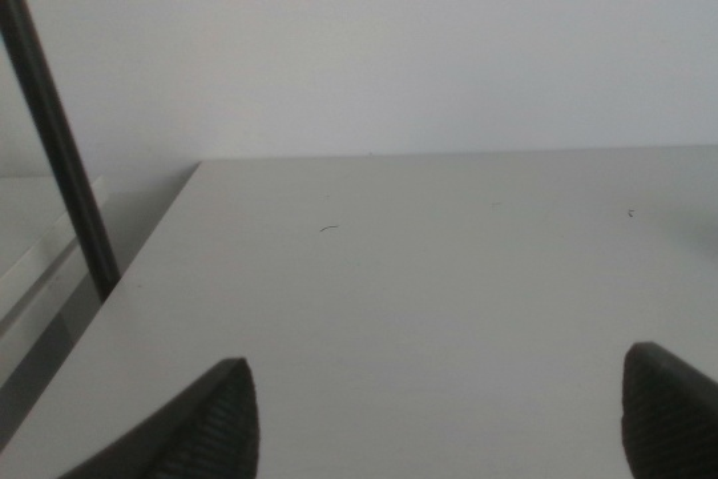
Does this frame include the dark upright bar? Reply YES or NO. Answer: YES
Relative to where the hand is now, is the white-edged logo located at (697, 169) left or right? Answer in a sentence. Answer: This photo doesn't show any white-edged logo.
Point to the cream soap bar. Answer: I don't see the cream soap bar anywhere in the frame.
